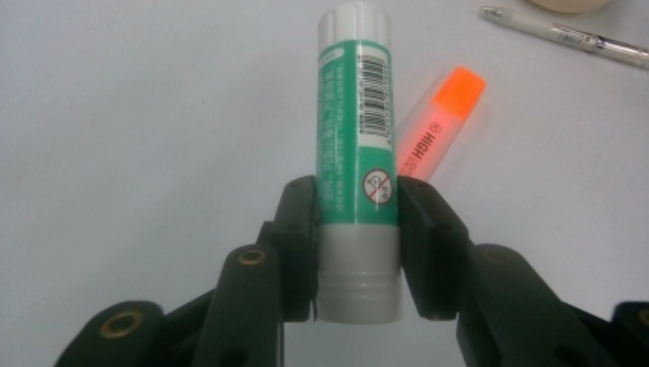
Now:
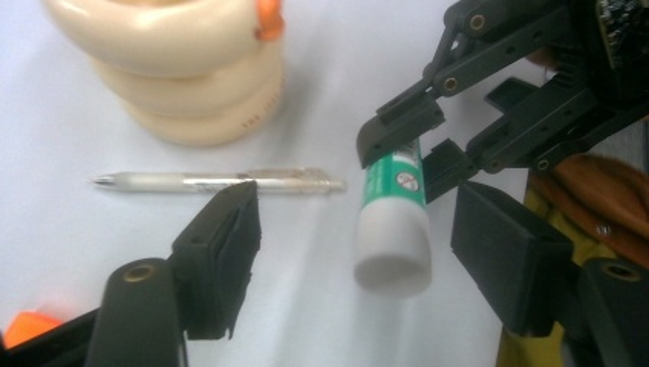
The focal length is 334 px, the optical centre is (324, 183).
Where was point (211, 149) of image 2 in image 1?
[557, 17]
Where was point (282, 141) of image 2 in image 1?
[608, 27]
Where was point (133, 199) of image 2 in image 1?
[506, 32]
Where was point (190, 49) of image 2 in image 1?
out of view
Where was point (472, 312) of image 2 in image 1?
out of view
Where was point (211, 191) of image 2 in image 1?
[565, 42]
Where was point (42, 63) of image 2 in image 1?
out of view
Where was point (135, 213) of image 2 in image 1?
[508, 41]
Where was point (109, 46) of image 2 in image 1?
out of view
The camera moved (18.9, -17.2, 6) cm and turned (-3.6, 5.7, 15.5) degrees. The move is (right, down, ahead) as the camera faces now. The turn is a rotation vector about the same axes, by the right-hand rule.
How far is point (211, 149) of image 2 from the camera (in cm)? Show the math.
Same point in image 1: (557, 17)
Lens distortion: small
Corrected for the turn = (557, 17) rotated by (3.6, -5.7, -15.5) degrees = (466, -51)
Disparity in x = 466 - 211 = 255 px
Pixels from centre = 466 - 324 = 142 px
Depth = (focal length × move right - pixels from centre × move ahead) / disparity = (334 × 18.9 - 142 × 6) / 255 = (6312.6 - 852) / 255 = 5460.6 / 255 = 21.4 cm
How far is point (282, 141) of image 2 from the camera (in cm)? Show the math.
Same point in image 1: (608, 27)
Lens distortion: small
Corrected for the turn = (608, 27) rotated by (3.6, -5.7, -15.5) degrees = (513, -52)
Disparity in x = 513 - 282 = 231 px
Pixels from centre = 513 - 324 = 189 px
Depth = (focal length × move right - pixels from centre × move ahead) / disparity = (334 × 18.9 - 189 × 6) / 231 = (6312.6 - 1134) / 231 = 5178.6 / 231 = 22.4 cm
